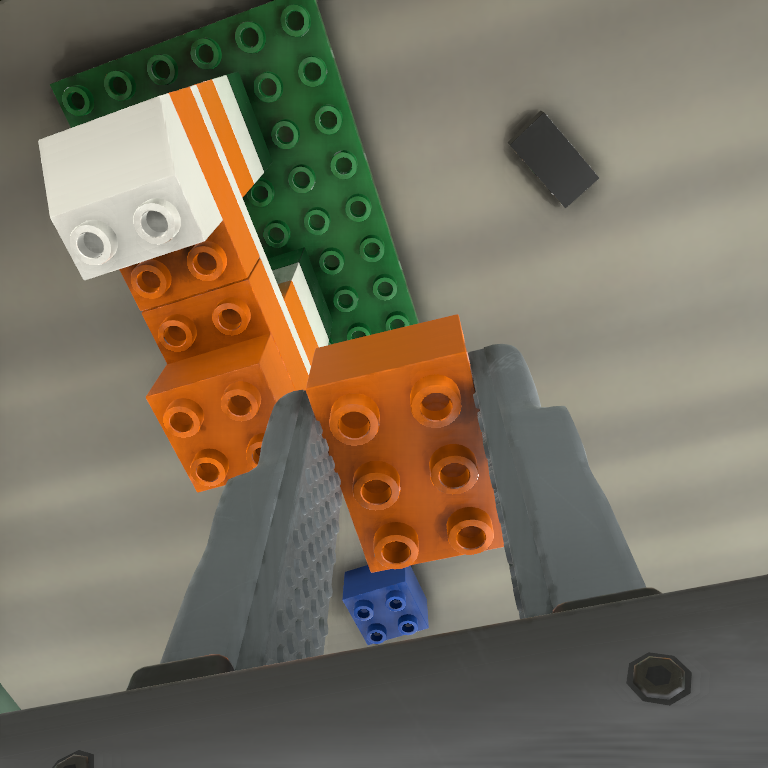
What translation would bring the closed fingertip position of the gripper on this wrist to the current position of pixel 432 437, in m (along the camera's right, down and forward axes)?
(0.005, 0.005, -0.012)

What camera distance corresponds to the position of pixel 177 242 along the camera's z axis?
6.45 inches

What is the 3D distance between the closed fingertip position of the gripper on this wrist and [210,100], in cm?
11.0

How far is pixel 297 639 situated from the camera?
0.098 m

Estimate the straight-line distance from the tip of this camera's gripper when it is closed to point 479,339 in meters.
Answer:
0.146

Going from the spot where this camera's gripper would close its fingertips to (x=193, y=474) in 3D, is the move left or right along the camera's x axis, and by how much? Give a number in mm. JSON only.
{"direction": "left", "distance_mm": 55}

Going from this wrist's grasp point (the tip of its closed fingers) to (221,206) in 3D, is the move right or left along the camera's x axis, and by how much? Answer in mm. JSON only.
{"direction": "left", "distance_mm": 46}

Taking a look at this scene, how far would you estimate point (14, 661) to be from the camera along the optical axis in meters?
0.379

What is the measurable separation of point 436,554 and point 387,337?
4.8cm

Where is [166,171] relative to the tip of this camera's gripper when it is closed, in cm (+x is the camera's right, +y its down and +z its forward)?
(-5.2, -5.2, 0.5)

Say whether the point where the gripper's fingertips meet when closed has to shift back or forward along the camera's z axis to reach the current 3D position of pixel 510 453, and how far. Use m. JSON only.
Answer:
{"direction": "back", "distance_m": 0.043}

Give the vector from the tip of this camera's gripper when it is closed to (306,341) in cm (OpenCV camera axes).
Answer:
(-2.9, -1.9, 7.8)

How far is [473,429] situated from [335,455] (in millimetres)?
28

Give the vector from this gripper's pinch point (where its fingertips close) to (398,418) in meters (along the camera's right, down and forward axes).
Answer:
(-0.001, 0.002, -0.013)

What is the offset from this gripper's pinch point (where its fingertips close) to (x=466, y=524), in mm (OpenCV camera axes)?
(13, 24, -7)

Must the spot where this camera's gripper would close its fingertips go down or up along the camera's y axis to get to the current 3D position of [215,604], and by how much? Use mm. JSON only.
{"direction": "down", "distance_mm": 24}

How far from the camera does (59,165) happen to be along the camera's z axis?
163 millimetres

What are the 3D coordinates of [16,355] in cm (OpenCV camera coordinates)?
(-15.4, -1.2, 29.8)

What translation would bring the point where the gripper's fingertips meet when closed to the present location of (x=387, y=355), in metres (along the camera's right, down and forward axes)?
(-0.004, -0.011, -0.012)

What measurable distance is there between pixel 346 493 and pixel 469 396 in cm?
3.3
